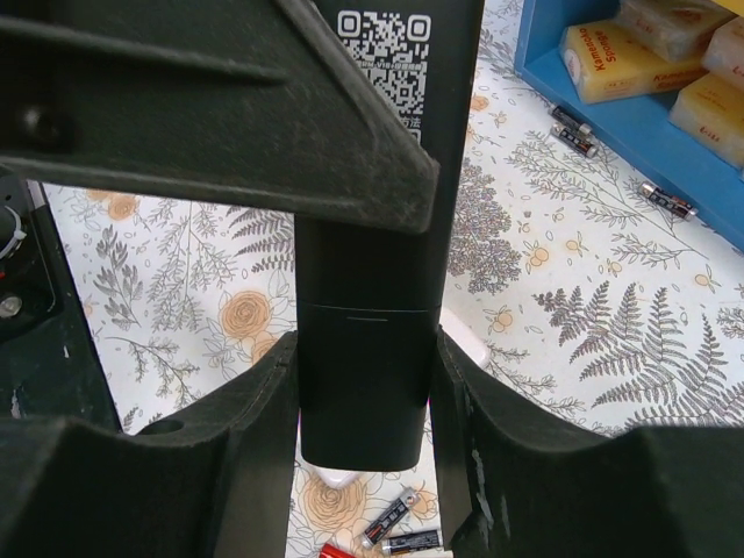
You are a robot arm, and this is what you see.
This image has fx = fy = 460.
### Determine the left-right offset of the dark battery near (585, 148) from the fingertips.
right: 17.3 cm

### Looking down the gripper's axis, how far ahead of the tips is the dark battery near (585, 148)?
24.1 cm

